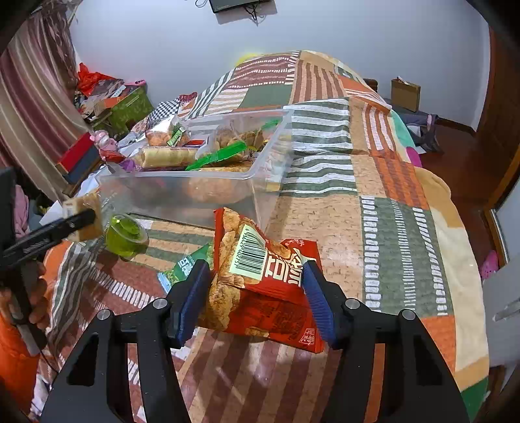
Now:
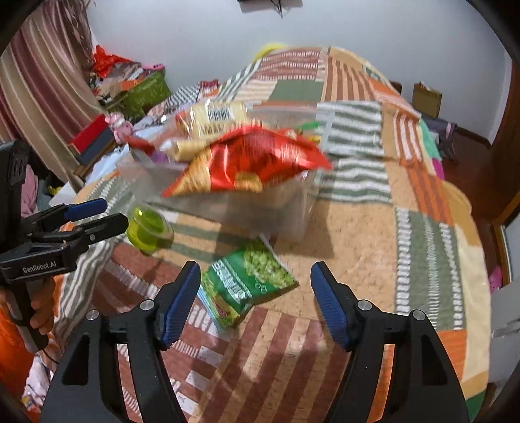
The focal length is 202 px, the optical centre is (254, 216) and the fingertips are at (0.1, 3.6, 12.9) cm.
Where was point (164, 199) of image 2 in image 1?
[141, 209]
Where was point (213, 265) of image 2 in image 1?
[179, 262]
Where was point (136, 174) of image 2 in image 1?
[116, 187]
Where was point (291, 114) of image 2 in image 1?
[254, 117]
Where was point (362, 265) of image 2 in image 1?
[326, 255]
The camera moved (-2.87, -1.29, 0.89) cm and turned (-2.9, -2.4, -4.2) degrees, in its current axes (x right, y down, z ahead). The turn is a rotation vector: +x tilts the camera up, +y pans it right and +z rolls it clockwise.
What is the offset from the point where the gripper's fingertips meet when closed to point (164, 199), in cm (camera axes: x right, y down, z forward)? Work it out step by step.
Match in image 1: (141, 209)
Lens distortion: too large to triangulate
Depth by eye ≈ 24.0 cm
Right of the camera ≈ -11.5 cm
Down from the camera ≈ -2.1 cm
Offset = (right, down, depth) - fingertips = (-11.5, -2.1, 24.0) - (0.1, 3.6, 12.9) = (-11.6, -5.7, 11.1) cm
Would the fingertips close on that exact spot? no
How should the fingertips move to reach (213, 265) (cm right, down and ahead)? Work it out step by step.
Match in image 1: (179, 262)
Lens distortion: too large to triangulate
Depth by eye ≈ 16.7 cm
Right of the camera ≈ -3.5 cm
Down from the camera ≈ 4.2 cm
Offset = (right, down, depth) - fingertips = (-3.5, 4.2, 16.7) - (0.1, 3.6, 12.9) = (-3.6, 0.6, 3.8) cm
Would the fingertips close on that exact spot? no
